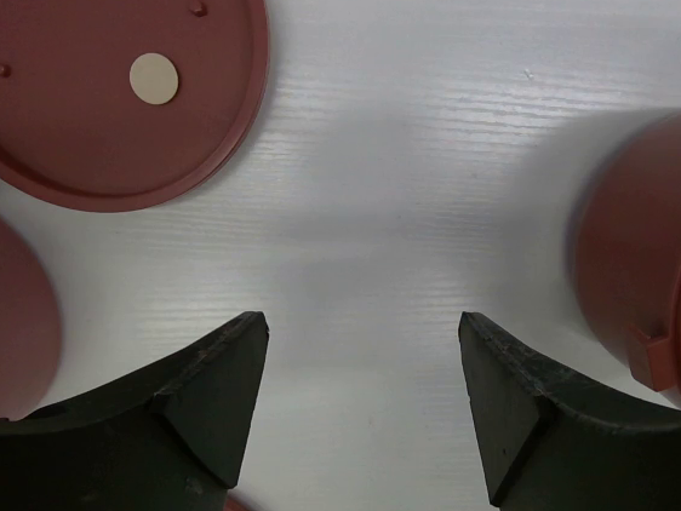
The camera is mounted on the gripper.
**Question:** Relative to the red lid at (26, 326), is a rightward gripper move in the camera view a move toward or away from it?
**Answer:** Away from.

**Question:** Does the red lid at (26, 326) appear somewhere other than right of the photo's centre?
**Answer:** Yes.

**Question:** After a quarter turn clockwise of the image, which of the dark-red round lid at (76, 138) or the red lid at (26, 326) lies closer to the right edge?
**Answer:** The dark-red round lid.

